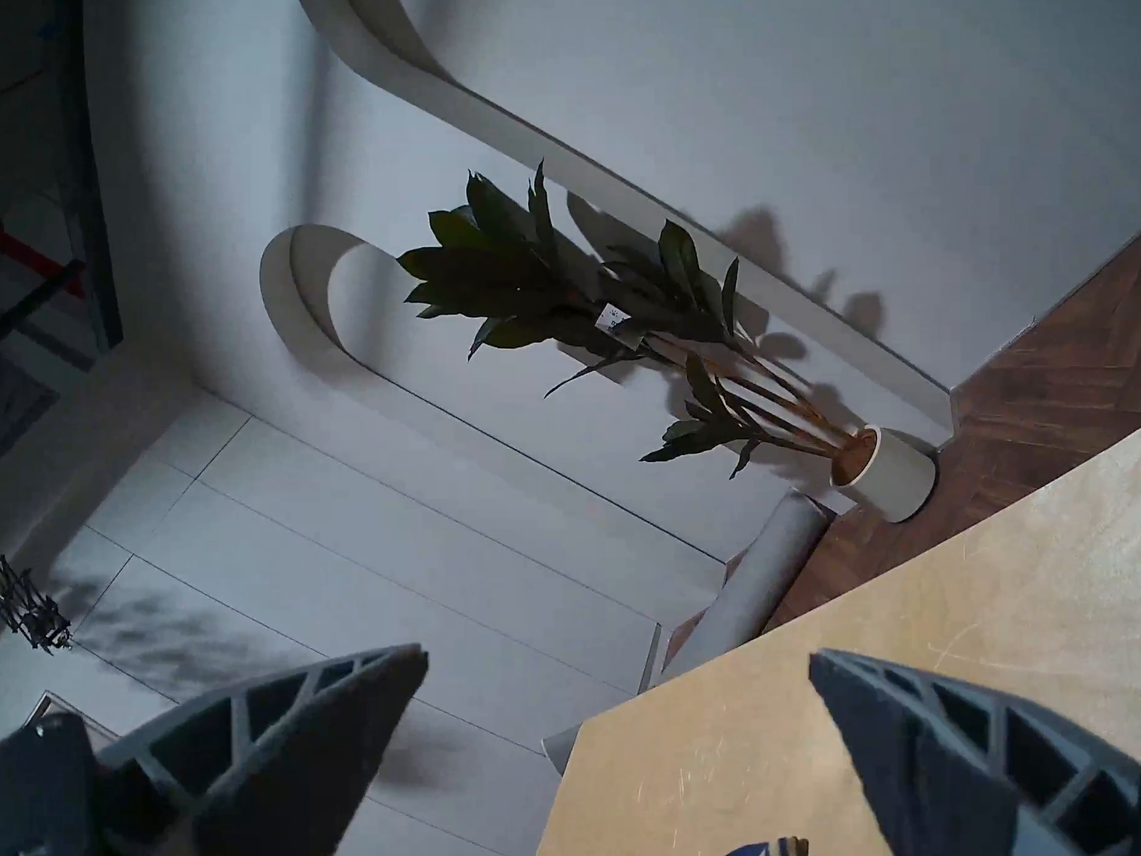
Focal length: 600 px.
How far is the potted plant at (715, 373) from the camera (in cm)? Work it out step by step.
True size ~ 147.0 cm
Endpoints: (436, 211), (926, 497)
Apparent size = sqrt((926 - 436)**2 + (497 - 211)**2) = 567 px
Distance from the camera = focal length * true size / apparent size = 600 * 147.0 / 567 = 155.6 cm
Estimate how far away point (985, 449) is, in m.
1.522
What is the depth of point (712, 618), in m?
2.203
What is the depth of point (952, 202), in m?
1.413
